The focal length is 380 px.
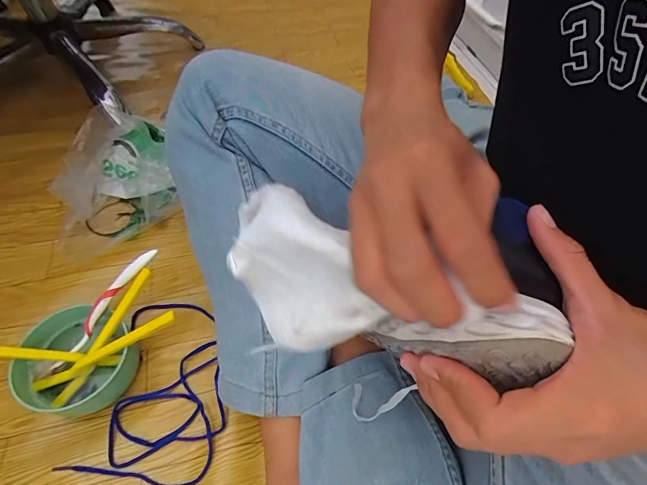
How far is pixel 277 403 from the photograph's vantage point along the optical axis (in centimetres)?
35.0

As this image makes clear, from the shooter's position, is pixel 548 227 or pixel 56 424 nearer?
pixel 548 227

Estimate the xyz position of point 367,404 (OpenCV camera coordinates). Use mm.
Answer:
(39, 142, 334)

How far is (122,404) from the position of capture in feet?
1.367

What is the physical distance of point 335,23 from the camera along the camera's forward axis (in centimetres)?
95.4

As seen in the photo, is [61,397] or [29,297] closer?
[61,397]

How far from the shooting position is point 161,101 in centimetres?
73.4

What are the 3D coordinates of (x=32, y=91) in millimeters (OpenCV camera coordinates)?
(-518, -269, 695)

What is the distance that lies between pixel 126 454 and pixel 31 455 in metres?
0.094

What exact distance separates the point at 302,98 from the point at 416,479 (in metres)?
0.333

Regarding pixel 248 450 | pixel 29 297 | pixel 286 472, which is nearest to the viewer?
pixel 286 472

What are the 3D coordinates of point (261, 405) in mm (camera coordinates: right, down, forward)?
(-56, 150, 353)

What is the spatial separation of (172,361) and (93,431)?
99 millimetres

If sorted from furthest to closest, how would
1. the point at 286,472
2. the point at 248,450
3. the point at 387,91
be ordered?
the point at 248,450 > the point at 286,472 > the point at 387,91

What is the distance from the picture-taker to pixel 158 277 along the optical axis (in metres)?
0.518

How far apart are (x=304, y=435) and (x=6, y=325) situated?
15.73 inches

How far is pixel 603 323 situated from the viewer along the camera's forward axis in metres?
0.177

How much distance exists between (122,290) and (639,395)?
43.9 cm

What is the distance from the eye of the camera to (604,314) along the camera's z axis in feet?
0.587

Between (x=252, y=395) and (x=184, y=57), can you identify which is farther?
(x=184, y=57)

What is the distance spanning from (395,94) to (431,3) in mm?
87

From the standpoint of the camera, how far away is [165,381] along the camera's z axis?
0.440 m

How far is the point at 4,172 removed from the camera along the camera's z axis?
2.028 feet
